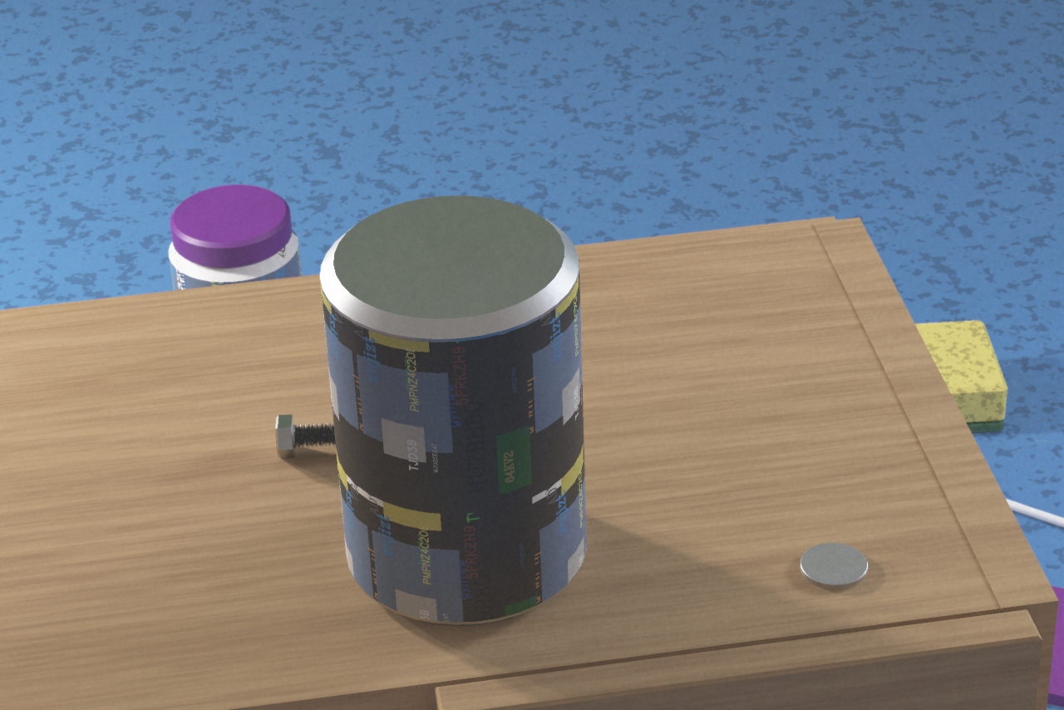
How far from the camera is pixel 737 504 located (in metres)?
0.794

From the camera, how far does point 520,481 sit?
2.363 feet

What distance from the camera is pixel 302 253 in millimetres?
1437

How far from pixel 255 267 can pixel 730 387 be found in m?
0.450

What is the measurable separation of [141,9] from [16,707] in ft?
3.409

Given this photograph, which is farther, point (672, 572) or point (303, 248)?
point (303, 248)

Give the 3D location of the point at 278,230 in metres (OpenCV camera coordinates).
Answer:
(-0.126, -0.062, 1.244)

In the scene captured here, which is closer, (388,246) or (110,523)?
(388,246)

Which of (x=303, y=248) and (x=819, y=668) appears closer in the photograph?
(x=819, y=668)

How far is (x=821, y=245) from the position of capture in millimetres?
919

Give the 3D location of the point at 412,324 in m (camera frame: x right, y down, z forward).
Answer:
(-0.033, -0.008, 0.688)

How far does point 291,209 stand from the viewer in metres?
1.477

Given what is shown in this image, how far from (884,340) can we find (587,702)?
0.679 feet

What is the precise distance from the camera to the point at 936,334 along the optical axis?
129.8 centimetres

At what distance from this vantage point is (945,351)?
1.285 metres

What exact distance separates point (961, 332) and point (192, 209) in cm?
39.9

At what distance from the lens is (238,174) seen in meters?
1.514

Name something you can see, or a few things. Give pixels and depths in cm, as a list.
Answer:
- coin (834, 565): 76.4 cm
